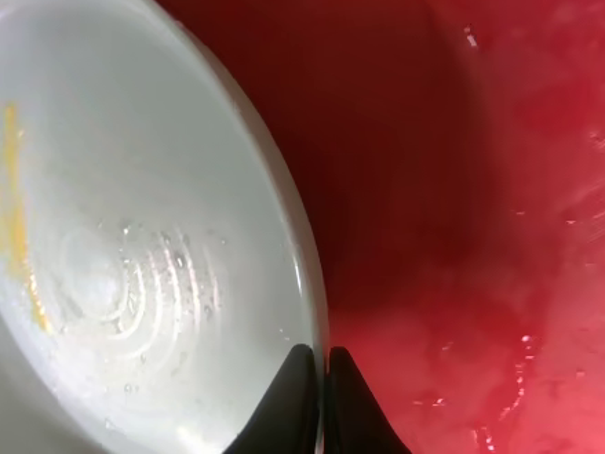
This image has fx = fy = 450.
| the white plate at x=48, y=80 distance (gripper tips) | 4.4 inches. |
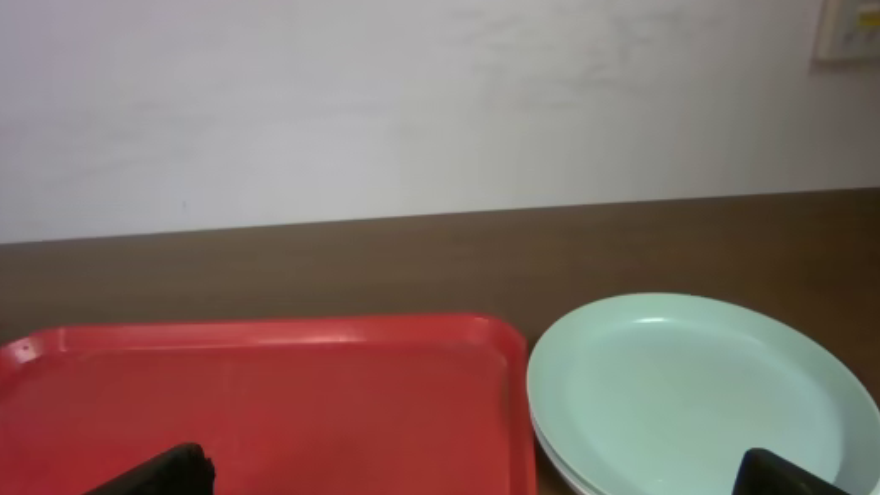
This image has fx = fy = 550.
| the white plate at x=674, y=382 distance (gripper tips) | 10.9 inches. |
